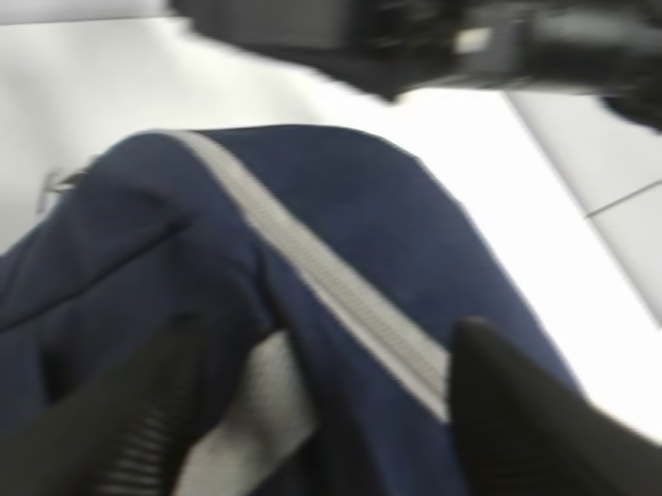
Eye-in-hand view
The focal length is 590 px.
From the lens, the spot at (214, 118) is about 44 centimetres away.
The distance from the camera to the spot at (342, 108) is 54 centimetres.
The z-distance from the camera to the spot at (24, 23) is 40 centimetres.
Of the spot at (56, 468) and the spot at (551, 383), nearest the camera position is the spot at (56, 468).
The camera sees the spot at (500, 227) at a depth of 61 centimetres.
